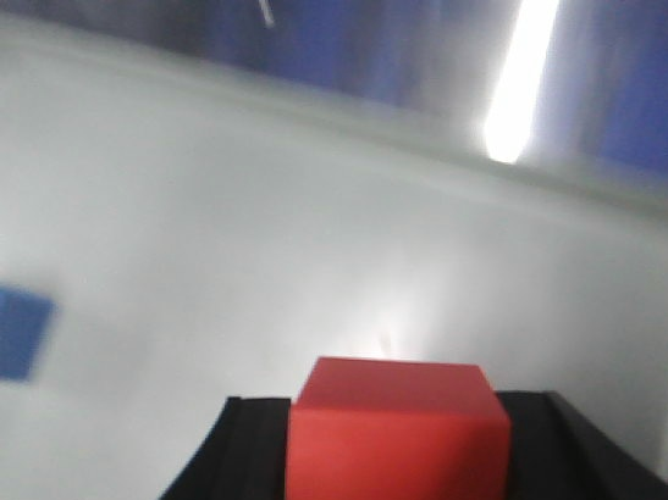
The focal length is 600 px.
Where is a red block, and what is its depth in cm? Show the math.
Location: (395, 475)
Edge pixels: (286, 470), (504, 480)
Span in the image = √((504 − 286)² + (480 − 470)²) = 218 px
Actual span ≈ 3.2 cm
Depth = focal length × actual span ÷ span in the image = 600 × 3.2 ÷ 218 = 8.8 cm
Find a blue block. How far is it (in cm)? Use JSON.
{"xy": [26, 311], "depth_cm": 25.1}
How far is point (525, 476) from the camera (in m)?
0.086
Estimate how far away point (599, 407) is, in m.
0.224
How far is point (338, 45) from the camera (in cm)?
26.9
